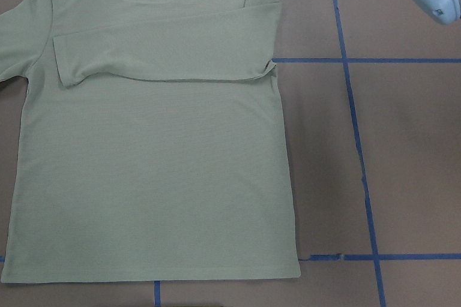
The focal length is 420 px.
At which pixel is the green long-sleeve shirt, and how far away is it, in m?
(147, 135), 0.835 m
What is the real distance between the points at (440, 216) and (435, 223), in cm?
1.7
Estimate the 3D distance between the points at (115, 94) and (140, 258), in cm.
32.4
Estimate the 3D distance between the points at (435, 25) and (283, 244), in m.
0.607
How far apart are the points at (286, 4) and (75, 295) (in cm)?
74.0
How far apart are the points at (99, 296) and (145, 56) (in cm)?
47.6
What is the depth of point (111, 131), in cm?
83.9
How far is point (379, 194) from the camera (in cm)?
79.9
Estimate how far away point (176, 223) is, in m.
0.778
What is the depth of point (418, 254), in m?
0.764
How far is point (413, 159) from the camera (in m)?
0.825
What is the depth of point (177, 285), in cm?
74.0
